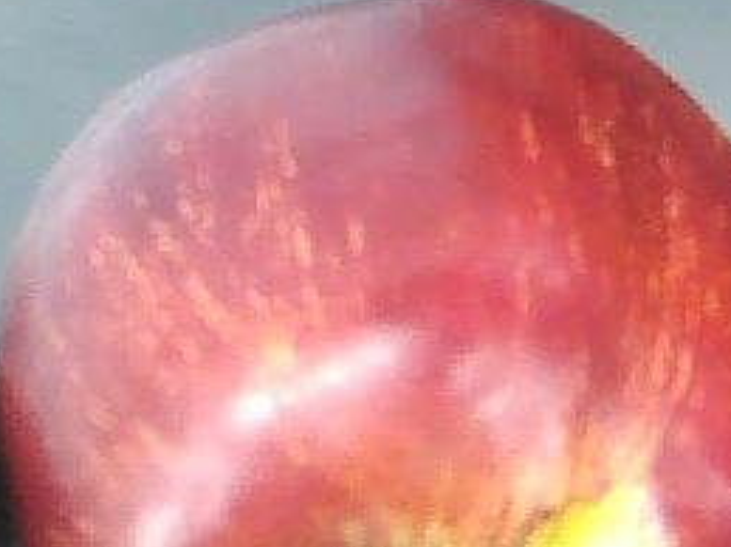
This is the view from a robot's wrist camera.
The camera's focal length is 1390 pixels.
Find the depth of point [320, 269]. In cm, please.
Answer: 9.6
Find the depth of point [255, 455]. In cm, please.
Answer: 9.4
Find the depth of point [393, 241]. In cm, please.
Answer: 9.6
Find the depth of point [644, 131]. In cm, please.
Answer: 10.8
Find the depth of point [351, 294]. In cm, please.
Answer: 9.5
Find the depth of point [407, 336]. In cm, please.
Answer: 9.4
